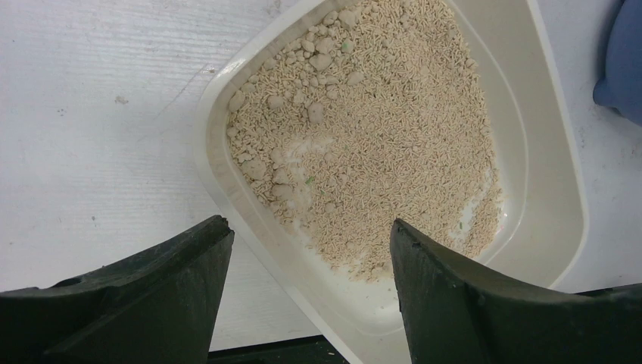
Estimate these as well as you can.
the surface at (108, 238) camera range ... 272 mm.
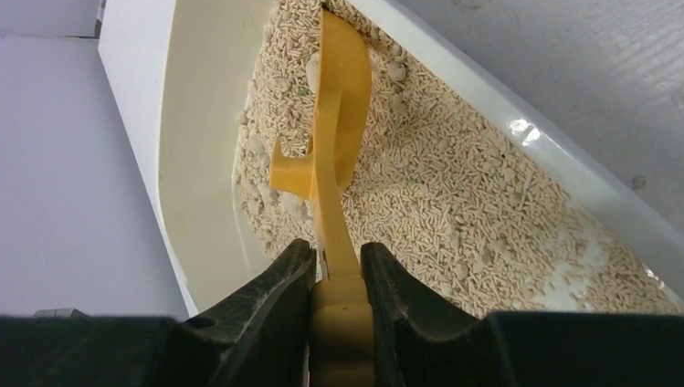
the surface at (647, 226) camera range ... 90 mm.
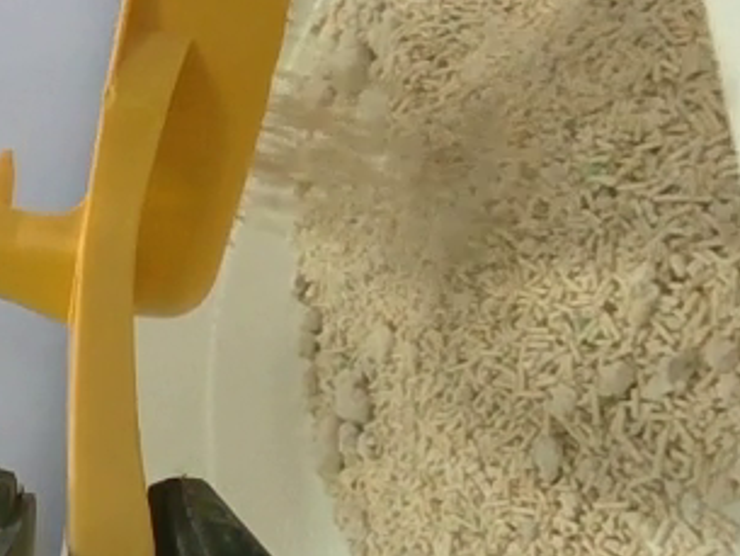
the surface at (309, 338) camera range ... 399 mm.
